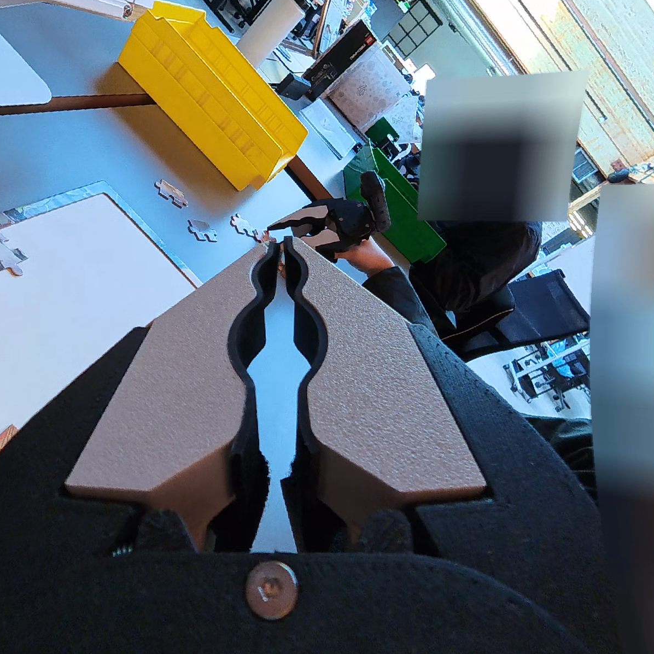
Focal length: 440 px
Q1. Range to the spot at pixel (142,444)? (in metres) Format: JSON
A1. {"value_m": 0.071}

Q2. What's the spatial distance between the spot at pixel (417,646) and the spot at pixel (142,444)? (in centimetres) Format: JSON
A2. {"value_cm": 4.6}

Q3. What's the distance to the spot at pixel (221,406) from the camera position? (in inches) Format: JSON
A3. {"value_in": 3.1}

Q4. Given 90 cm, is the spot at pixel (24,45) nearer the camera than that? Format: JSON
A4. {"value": true}

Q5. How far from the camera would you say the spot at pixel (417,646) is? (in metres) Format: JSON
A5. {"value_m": 0.051}

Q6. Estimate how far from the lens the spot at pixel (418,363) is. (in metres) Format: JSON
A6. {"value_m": 0.089}

